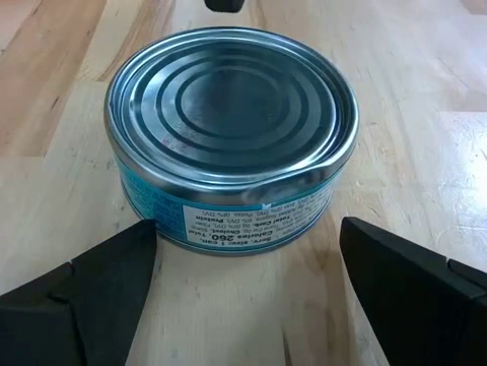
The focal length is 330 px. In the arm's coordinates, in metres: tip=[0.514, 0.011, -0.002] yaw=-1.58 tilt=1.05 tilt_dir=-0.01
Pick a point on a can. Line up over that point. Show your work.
Can: at (231, 122)
Going straight down, the gripper lands at: (256, 236)
Gap right in the picture ≈ -0.008 m
Gap up in the picture ≈ 0.022 m
Picture right, in the arm's axes = (cos(yaw), sin(yaw)) = (cos(-1.58), sin(-1.58)) = (-0.009, -1.000)
Picture up, in the arm's axes = (-sin(yaw), cos(yaw)) = (1.000, -0.009)
Move = gap right × picture right + gap up × picture up = -0.008 × (-0.009, -1.000) + 0.022 × (1.000, -0.009) = (0.022, 0.008) m
New position = tip + move = (0.514, 0.011) + (0.022, 0.008) = (0.536, 0.019) m
Length of the move = √(0.022² + 0.008²) = 0.023 m
Already lined up (within 0.02 m)? 0.023 ≥ 0.02, so no
